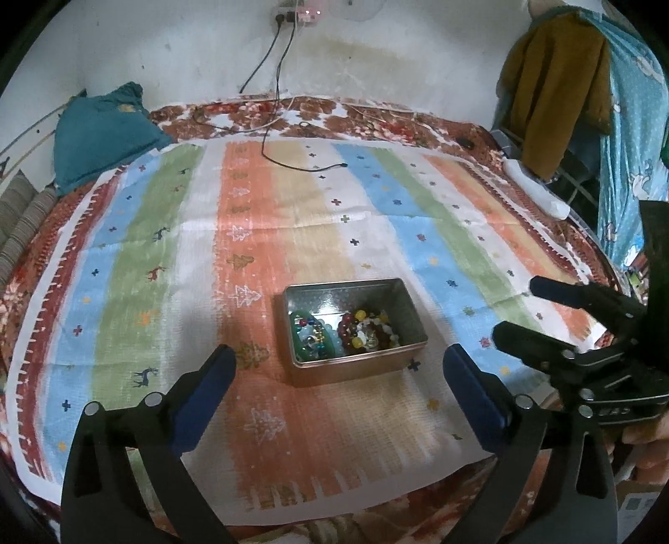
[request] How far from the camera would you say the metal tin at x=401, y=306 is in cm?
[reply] about 30.3 centimetres
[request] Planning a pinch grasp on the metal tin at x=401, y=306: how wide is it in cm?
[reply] about 10.7 centimetres
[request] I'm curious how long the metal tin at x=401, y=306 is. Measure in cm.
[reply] about 16.5 centimetres
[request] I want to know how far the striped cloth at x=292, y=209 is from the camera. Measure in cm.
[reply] about 45.9 centimetres
